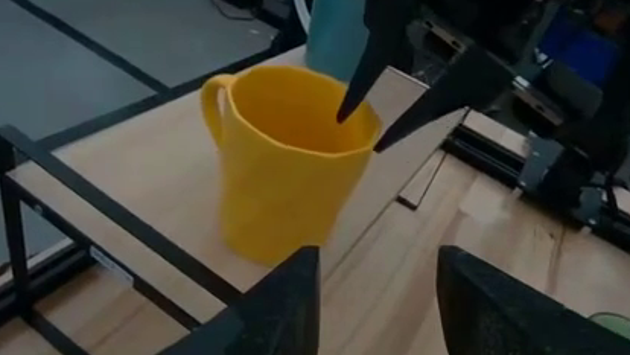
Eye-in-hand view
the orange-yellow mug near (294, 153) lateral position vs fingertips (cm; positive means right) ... -3.3
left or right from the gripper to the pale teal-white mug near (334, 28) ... left
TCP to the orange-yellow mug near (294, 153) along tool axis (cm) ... 14.0
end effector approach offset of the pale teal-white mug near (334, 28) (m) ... 0.416
